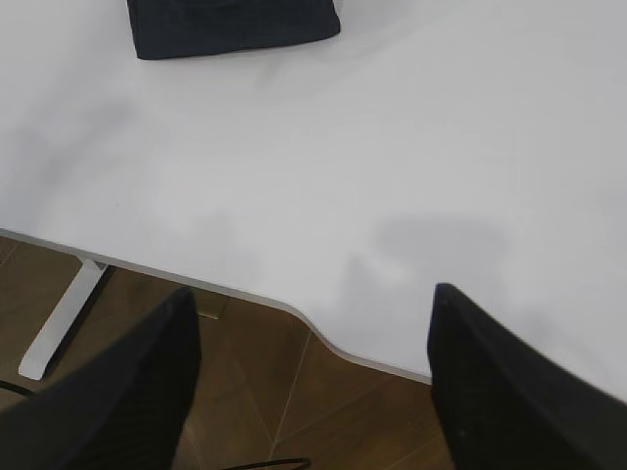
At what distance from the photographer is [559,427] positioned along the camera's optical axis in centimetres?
6.4

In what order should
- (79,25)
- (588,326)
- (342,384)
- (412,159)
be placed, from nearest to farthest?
(588,326) → (412,159) → (79,25) → (342,384)

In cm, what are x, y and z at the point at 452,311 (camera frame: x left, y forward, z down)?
(-2.9, 10.2, 2.0)

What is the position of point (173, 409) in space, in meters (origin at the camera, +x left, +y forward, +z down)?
(0.029, 0.100, 0.040)

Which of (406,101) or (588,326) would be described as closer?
(588,326)

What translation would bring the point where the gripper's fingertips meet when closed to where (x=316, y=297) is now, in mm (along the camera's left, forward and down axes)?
(-2, 253, 37)

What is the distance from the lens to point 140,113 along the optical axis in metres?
0.503

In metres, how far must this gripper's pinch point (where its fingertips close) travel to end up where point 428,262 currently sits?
0.281

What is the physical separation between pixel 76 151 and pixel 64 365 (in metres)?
0.810

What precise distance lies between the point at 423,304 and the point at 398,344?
0.038 metres

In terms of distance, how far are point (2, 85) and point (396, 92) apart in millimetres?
436

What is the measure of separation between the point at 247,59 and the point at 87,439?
1.748ft

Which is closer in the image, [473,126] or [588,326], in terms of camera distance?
[588,326]

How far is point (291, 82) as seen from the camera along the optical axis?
52.2 cm

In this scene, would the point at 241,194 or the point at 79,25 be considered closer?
the point at 241,194

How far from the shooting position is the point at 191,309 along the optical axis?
0.110 m

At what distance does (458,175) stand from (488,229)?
0.061 metres

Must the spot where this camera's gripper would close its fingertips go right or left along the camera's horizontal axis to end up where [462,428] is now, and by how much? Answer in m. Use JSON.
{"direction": "right", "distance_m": 0.031}

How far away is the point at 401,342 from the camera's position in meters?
0.351

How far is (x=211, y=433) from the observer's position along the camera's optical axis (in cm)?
99.1

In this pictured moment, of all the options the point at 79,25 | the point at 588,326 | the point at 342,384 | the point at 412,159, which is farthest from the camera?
the point at 342,384

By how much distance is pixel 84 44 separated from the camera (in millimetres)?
578

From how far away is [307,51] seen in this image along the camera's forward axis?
55.2 cm

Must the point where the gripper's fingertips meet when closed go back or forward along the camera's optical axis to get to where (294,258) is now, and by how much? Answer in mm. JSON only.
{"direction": "forward", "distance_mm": 274}

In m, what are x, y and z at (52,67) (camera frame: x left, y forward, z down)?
(0.302, 0.556, -0.172)

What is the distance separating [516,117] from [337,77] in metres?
0.188

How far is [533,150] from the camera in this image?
1.472 ft
